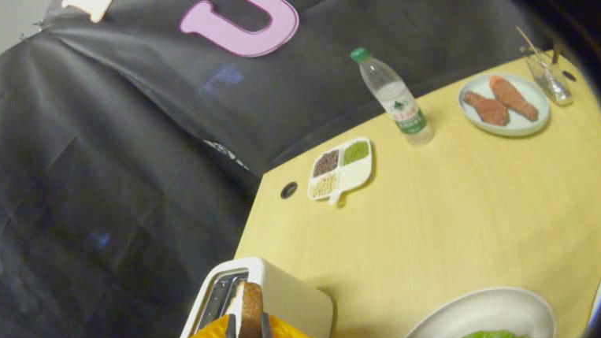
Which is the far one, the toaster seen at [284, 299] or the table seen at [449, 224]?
table
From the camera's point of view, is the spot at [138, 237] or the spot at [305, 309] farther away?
spot at [138, 237]
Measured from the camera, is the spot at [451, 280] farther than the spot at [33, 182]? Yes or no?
No.
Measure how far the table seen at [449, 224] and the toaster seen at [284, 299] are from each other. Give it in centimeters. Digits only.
25
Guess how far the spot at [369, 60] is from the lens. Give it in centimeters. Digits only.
40
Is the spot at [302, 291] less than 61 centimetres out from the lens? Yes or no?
Yes.
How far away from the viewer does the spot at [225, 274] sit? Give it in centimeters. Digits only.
27
